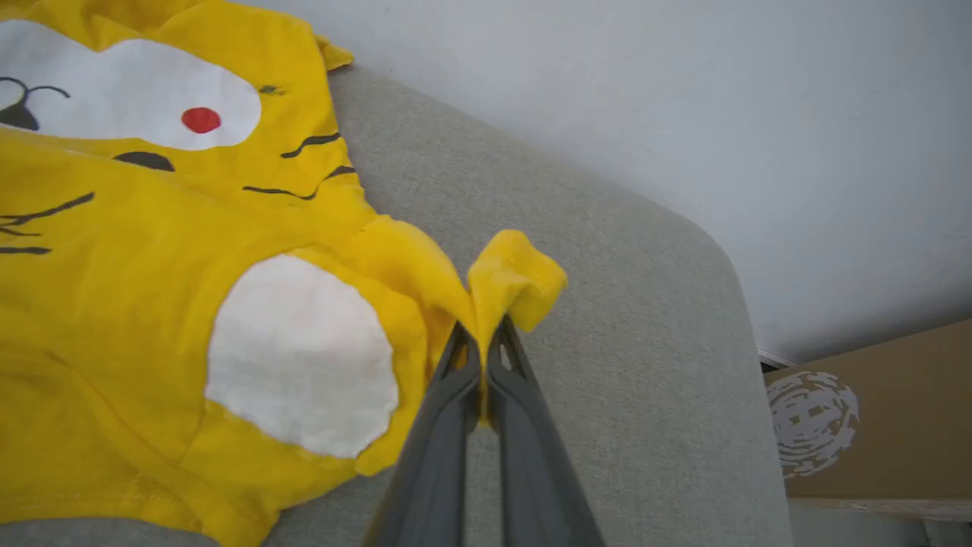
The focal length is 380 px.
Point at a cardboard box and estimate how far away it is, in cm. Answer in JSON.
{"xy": [896, 394], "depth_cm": 56.7}
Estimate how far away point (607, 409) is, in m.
0.241
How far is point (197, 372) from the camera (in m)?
0.119
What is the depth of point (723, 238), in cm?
54.9
